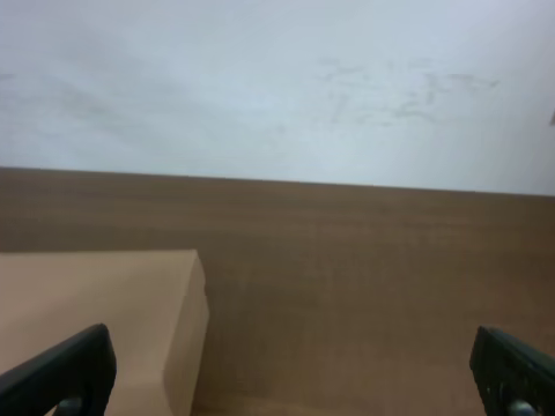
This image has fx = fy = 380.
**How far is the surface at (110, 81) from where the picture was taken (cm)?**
59.8

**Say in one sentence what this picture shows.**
A plain tan box-like object sits on a brown wooden surface in front of a pale, scuffed wall, with two dark gripper fingers at the bottom corners.

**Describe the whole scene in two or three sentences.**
A brown wooden surface fills the lower part of the view, and a pale wall with some faint scuff marks is behind it. A plain tan object shaped like a box is on the left, partly cut off by the edge of the photo. The dark tips of a gripper's two fingers show at the lower left and lower right.

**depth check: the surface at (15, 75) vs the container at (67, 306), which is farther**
surface at (15, 75)

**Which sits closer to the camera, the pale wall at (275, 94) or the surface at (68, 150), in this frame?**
pale wall at (275, 94)

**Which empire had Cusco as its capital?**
The Inca Empire

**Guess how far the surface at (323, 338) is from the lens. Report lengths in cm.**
39.9

